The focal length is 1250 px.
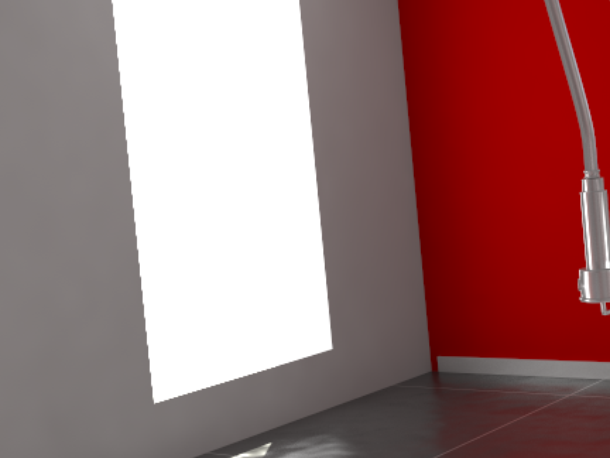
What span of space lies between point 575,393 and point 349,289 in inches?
51.5

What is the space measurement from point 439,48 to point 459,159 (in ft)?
2.08

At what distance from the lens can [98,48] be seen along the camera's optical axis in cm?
544

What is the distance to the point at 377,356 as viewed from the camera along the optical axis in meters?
6.93

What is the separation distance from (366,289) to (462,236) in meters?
0.66

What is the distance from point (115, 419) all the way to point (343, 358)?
5.33 ft

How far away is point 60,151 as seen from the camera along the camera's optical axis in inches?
207

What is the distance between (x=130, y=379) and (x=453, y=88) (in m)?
2.63

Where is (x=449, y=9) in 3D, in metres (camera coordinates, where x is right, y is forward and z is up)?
(0.81, 6.98, 1.23)

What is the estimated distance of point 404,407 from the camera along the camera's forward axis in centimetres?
642

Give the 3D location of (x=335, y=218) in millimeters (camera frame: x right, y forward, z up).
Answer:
(163, 6682, 57)

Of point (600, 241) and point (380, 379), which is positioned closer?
point (600, 241)

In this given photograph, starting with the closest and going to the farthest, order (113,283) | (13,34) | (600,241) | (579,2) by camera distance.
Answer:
(600,241) → (13,34) → (113,283) → (579,2)

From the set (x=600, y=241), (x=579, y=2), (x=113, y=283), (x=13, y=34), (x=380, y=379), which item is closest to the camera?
(x=600, y=241)

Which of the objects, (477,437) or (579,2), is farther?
(579,2)

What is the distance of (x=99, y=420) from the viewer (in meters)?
5.38

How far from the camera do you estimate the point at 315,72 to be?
6593 mm

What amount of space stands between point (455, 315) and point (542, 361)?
0.60 m

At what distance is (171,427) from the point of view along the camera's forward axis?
5.71m

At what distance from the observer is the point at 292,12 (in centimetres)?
654

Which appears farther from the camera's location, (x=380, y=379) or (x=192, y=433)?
(x=380, y=379)

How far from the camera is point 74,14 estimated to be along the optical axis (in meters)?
5.34

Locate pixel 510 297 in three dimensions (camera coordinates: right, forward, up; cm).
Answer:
(114, 694, -38)
